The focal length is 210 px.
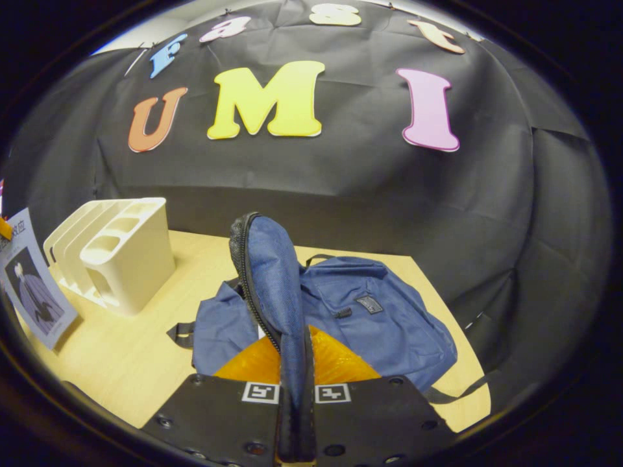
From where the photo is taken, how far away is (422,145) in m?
0.46

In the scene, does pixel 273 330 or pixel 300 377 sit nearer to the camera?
pixel 300 377

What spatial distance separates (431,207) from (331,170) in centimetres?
30.0

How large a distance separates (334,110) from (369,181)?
241 mm

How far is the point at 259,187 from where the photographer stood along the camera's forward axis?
22.76 inches

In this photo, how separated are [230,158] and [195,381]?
63.9 centimetres

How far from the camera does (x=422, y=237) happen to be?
57.8 centimetres

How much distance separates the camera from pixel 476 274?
21.29 inches

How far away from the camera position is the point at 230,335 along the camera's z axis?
0.824 ft

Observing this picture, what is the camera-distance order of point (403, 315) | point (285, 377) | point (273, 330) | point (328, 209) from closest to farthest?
point (285, 377) < point (273, 330) < point (403, 315) < point (328, 209)

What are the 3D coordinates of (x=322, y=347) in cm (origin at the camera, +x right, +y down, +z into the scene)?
(0.8, 7.6, 11.1)

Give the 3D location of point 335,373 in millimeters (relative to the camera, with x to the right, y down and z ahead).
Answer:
(13, 74, 80)

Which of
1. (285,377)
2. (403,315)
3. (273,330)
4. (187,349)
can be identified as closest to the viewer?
(285,377)

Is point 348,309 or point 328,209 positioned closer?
point 348,309

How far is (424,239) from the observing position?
578 millimetres

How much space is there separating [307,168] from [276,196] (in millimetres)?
122

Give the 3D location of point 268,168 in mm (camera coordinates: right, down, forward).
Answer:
(-114, -208, 562)

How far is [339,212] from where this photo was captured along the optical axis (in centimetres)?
58.0

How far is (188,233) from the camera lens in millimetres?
652

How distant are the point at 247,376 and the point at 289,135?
59.5 cm

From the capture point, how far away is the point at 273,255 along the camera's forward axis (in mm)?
145

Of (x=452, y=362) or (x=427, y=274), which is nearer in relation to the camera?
(x=452, y=362)

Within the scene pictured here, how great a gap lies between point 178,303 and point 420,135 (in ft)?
2.30
